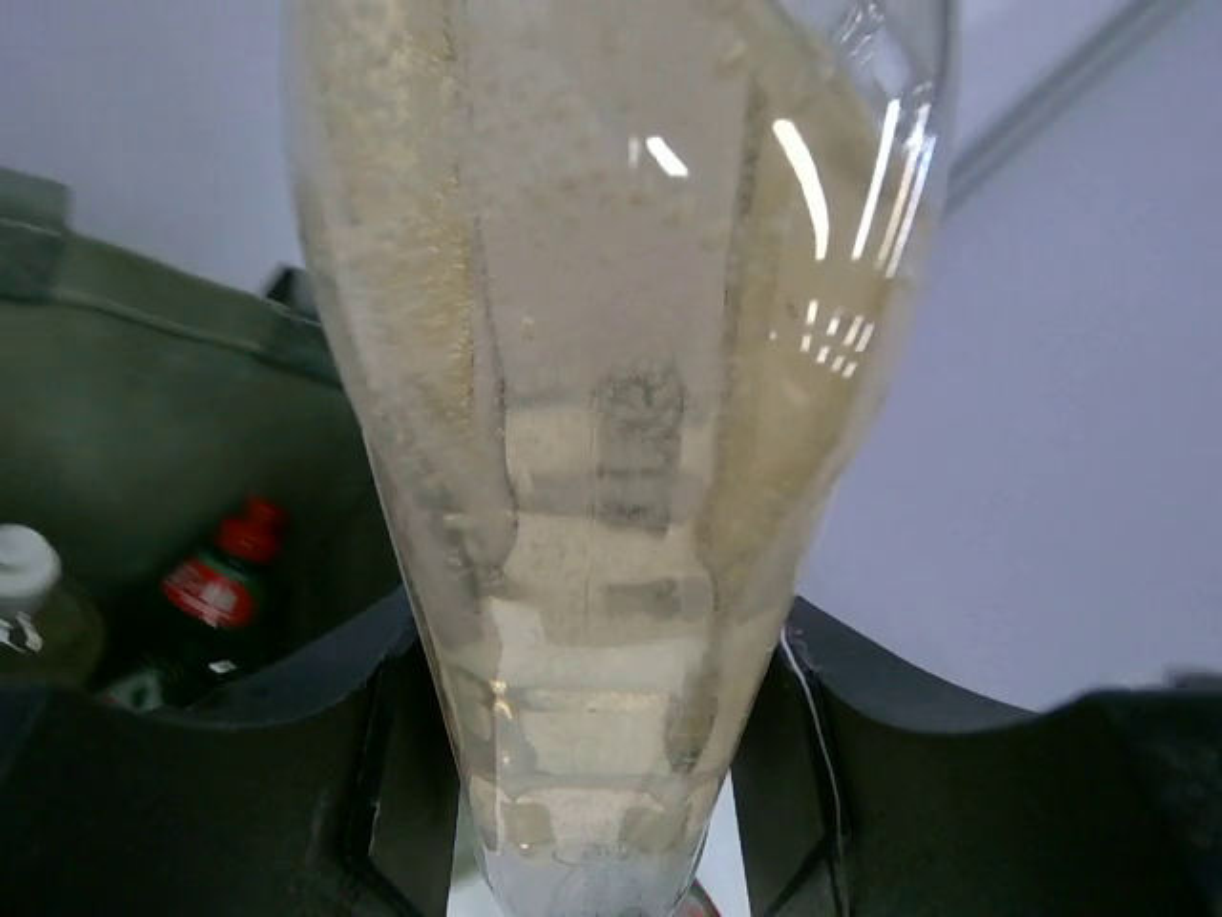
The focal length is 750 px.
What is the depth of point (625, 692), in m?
0.076
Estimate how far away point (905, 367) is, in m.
0.777
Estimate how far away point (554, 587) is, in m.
0.069
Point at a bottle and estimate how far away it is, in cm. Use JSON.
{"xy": [52, 635], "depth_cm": 29.9}
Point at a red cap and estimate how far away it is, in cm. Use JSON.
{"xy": [252, 535], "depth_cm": 36.5}
